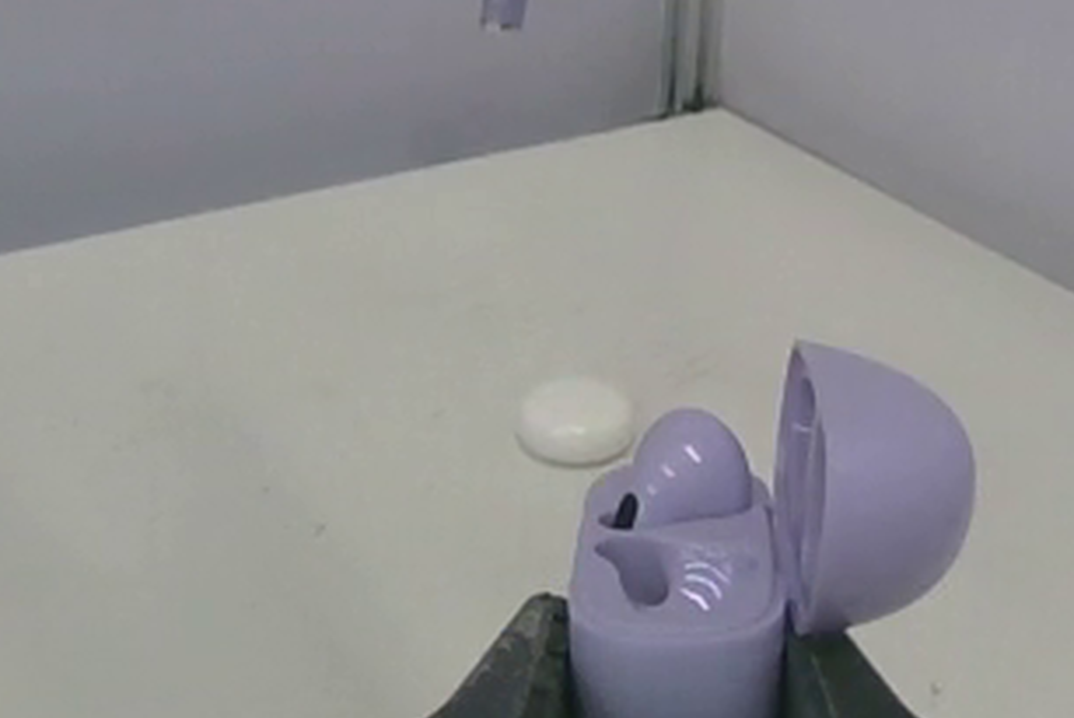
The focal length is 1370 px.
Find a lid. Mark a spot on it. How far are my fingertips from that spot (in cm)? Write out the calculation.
Where the fingertips would meet: pixel (681, 630), depth ≈ 14.9 cm
Lid: pixel (872, 457), depth ≈ 12.1 cm
Ahead = object depth - fingertip depth = 12.1 - 14.9 = -2.8 cm
Right of the fingertips ≈ 1.7 cm
Down from the fingertips ≈ -1.9 cm
Total distance = √(ahead² + right² + down²) = √((-2.8)² + 1.7² + (-1.9)²) = 3.8 cm
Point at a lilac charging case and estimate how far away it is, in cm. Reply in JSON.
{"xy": [694, 579], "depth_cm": 12.7}
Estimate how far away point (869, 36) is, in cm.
83.2
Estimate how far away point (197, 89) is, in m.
0.782
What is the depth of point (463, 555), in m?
0.510
